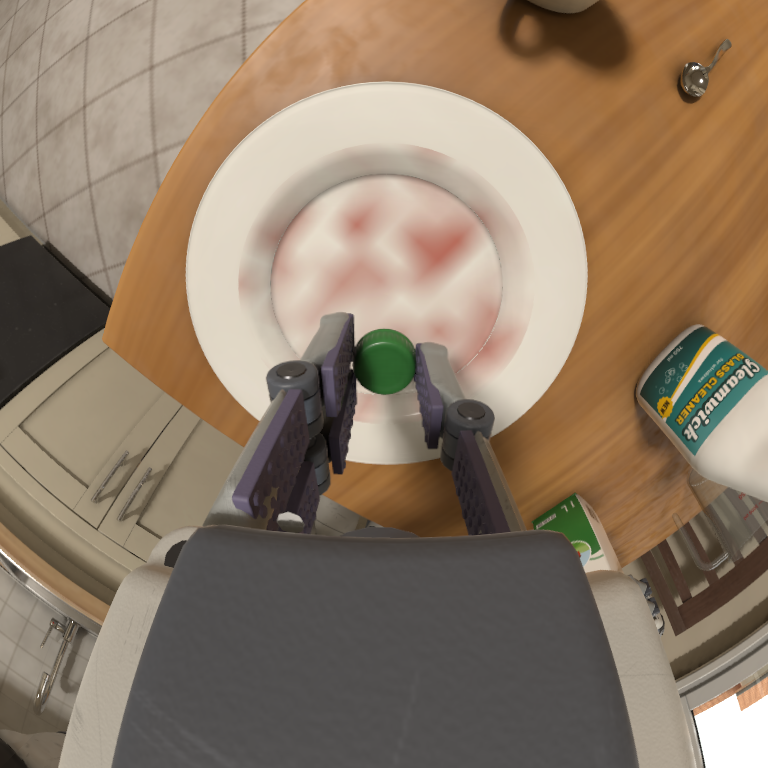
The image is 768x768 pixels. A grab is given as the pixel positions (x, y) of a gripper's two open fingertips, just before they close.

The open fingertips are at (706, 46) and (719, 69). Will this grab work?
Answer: Yes

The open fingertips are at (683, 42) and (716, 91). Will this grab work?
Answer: Yes

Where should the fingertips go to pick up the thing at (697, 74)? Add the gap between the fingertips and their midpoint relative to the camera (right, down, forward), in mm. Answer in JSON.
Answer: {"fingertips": [[696, 52], [713, 79]], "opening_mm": 28, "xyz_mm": [271, -268, 92]}

